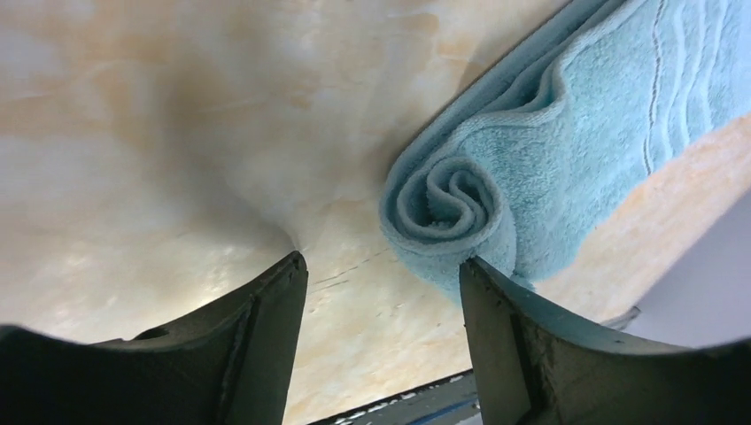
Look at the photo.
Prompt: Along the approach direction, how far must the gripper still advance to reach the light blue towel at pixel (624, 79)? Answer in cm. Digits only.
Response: 8.0

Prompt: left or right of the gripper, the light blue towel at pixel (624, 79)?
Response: right

